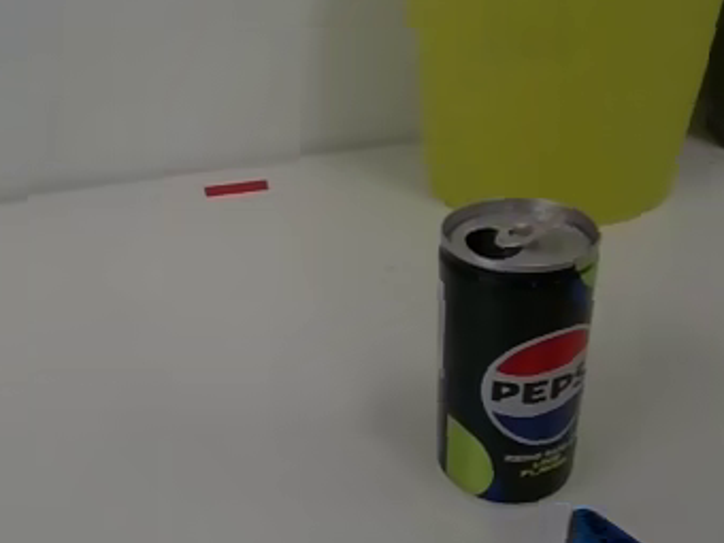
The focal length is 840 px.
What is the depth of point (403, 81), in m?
0.627
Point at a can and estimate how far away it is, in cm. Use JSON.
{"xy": [516, 307], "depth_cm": 26.8}
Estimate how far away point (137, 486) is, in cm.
34.7
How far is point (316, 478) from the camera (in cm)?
33.9
